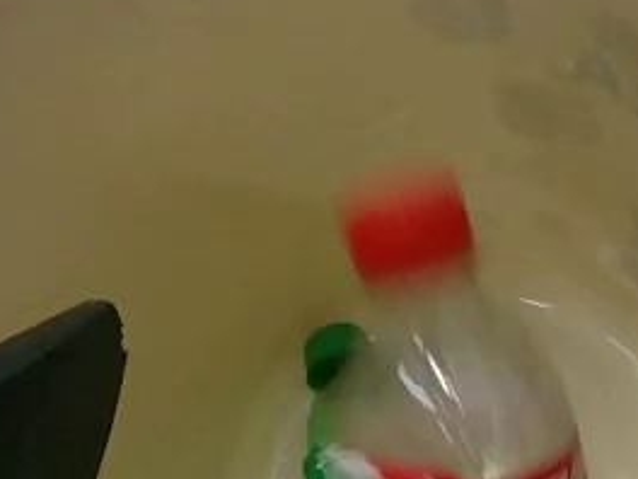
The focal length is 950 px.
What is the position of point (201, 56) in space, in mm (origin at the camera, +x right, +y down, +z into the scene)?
(-34, -54, 282)

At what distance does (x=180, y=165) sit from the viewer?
302mm

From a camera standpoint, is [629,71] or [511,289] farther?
[511,289]

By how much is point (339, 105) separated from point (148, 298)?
8.8 cm

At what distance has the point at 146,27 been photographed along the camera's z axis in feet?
0.879

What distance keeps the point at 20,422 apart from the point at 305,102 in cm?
20.1

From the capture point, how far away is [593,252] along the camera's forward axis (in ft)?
1.116

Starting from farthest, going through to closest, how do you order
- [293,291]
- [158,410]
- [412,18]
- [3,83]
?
[293,291], [158,410], [412,18], [3,83]

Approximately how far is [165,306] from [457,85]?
121 millimetres

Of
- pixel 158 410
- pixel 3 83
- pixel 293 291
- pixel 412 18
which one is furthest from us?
pixel 293 291

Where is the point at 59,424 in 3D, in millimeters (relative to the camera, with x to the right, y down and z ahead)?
(-34, 24, 131)

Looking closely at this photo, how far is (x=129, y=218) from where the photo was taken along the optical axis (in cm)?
29.9

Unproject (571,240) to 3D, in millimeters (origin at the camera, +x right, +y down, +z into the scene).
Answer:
(93, 0, 343)

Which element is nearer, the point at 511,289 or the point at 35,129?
the point at 35,129

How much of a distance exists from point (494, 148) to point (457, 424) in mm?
120

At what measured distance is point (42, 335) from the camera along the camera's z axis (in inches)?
5.25

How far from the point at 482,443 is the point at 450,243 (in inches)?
1.96

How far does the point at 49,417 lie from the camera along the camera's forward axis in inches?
5.05

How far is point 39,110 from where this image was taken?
0.866 feet

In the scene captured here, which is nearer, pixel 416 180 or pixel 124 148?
pixel 124 148

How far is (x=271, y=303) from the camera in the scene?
14.51 inches

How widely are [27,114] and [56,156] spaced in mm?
16

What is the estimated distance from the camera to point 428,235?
233mm
